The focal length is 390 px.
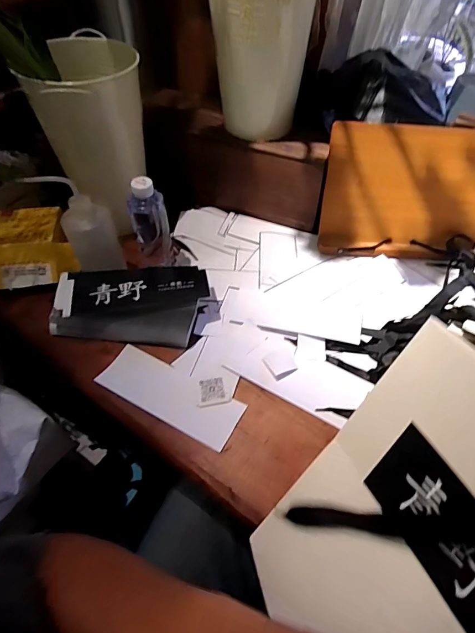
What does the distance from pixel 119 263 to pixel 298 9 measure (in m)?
0.482

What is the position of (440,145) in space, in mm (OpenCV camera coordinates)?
(353, -297, 636)

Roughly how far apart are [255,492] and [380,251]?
1.573 ft

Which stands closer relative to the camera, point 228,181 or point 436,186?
point 436,186

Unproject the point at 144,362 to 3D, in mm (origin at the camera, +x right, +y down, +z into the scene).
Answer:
(-137, 68, 605)

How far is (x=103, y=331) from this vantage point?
61.8cm

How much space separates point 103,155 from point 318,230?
40.5cm

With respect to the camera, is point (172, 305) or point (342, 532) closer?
point (342, 532)

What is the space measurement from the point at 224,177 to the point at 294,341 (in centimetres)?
36.8

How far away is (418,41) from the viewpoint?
67.7 cm

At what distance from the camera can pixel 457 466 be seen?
0.249 meters

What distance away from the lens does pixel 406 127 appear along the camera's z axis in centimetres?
62.8

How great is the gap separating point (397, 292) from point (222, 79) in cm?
47.5

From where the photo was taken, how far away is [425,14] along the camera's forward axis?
0.641m

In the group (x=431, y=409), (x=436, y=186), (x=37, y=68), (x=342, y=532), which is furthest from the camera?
(x=436, y=186)

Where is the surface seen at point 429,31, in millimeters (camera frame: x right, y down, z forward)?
(352, -522, 665)

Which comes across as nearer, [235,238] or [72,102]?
[72,102]

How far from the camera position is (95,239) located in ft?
2.007

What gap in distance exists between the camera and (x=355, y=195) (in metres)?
0.699

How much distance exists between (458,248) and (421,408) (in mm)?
537

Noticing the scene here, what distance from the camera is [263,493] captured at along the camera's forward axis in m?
0.495

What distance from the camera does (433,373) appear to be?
27.5cm

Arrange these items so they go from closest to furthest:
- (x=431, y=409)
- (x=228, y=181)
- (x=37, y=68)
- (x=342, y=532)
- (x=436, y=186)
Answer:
(x=431, y=409)
(x=342, y=532)
(x=37, y=68)
(x=436, y=186)
(x=228, y=181)
